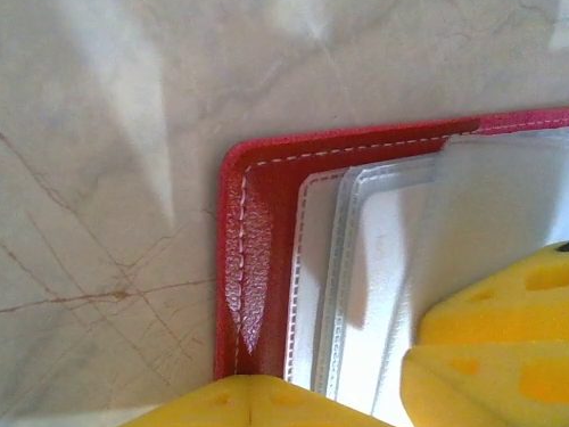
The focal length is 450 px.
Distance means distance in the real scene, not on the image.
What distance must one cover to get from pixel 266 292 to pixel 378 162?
0.106 feet

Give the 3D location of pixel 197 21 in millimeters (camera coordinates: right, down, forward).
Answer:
(-12, -26, 61)

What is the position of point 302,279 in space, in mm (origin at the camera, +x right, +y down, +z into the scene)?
(3, 13, 86)

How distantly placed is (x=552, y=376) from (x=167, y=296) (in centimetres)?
6.3

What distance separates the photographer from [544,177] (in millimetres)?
116

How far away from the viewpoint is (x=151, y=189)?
6.6 centimetres

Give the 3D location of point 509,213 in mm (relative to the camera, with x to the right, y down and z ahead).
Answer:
(54, 0, 112)

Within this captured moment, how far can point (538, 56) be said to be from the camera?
103 mm

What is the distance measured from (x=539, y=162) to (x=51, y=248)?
109mm

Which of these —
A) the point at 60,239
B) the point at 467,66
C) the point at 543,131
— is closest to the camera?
the point at 60,239

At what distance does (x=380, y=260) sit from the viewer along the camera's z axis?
0.094 meters

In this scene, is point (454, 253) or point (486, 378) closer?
point (486, 378)

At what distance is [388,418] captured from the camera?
0.387 feet

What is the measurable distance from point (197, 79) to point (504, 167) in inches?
2.99

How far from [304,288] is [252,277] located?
13mm

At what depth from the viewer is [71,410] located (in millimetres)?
73

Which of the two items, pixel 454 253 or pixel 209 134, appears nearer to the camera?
pixel 209 134

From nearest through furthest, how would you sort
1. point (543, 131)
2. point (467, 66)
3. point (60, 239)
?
1. point (60, 239)
2. point (467, 66)
3. point (543, 131)

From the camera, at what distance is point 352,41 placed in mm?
75

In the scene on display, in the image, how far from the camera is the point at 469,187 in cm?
10.2

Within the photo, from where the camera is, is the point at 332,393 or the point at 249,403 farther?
the point at 332,393

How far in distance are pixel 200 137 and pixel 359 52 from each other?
0.101 feet

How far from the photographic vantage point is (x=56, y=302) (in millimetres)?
64
